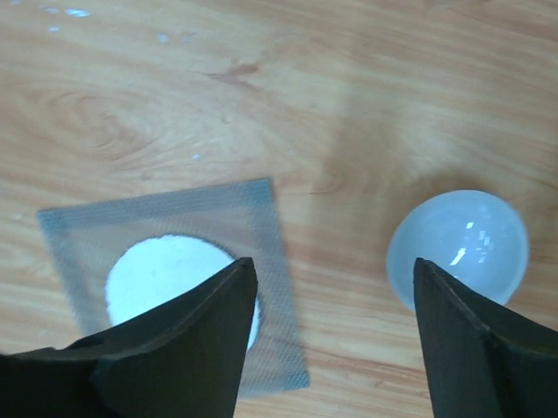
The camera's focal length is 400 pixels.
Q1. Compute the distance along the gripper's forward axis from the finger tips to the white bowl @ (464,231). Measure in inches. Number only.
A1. 1.3

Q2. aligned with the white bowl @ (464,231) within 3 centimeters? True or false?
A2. false

